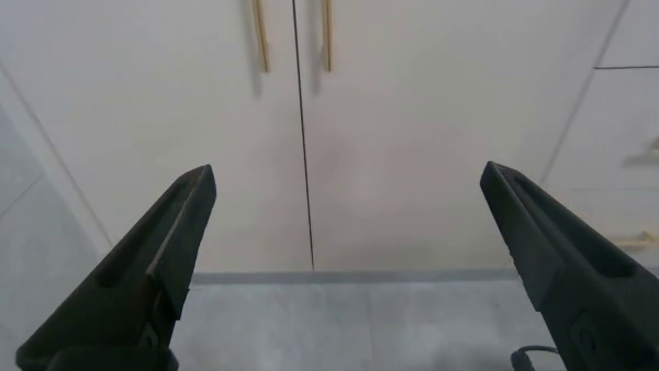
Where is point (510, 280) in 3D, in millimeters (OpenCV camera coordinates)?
(461, 243, 909)

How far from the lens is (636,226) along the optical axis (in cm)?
70.6

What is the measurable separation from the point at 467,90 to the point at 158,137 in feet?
1.561

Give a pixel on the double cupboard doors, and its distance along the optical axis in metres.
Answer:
[302, 121], 0.546 metres

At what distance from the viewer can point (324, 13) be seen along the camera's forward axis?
438 mm

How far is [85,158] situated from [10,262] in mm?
201

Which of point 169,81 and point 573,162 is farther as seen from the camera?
point 573,162

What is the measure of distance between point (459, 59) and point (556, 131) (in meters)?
0.213

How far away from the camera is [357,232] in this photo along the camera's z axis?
28.19 inches

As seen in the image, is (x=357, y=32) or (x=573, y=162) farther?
(x=573, y=162)

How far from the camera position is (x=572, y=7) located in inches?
17.43

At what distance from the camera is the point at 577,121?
550 millimetres

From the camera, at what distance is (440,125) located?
552 mm

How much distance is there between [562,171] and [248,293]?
2.468 ft

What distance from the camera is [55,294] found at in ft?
2.148

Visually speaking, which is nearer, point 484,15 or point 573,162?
point 484,15

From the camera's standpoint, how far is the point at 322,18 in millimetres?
445

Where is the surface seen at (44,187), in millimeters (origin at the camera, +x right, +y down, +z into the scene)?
(-505, 3, 618)
